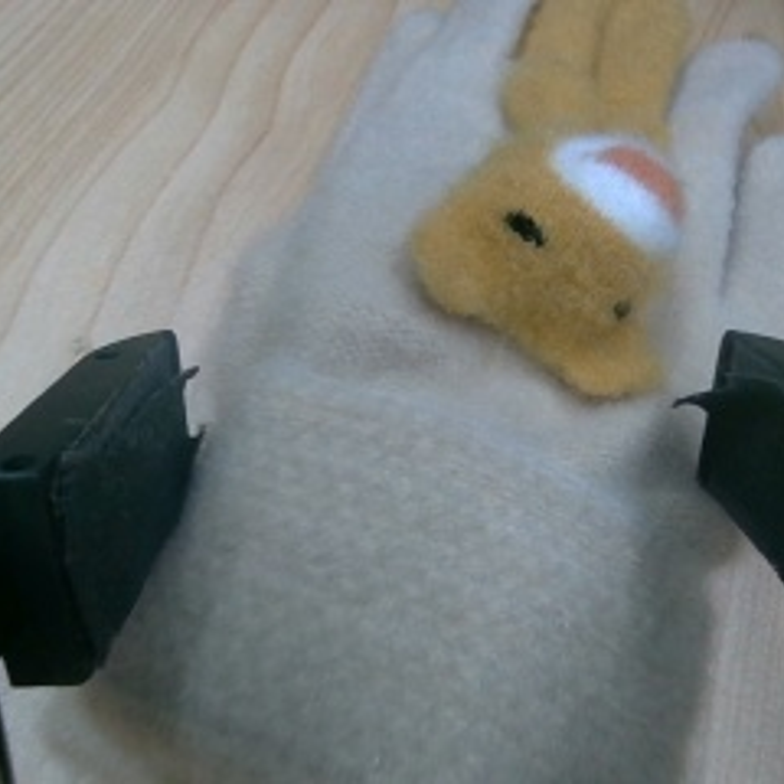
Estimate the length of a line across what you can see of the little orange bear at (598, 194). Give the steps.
Actual size ≈ 2.9 cm
Opposite edges: (466, 178), (680, 204)
Size in pixels = √((680 - 466)² + (204 - 178)²) = 216 px
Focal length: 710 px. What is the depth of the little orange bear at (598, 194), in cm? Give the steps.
Distance from the camera = focal length · actual size / size in pixels = 710 · 2.9 / 216 = 9.5 cm
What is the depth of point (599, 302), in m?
0.093
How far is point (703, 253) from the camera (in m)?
0.122
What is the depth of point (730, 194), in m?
0.137
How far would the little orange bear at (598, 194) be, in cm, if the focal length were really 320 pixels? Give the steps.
Distance from the camera = focal length · actual size / size in pixels = 320 · 2.9 / 216 = 4.3 cm
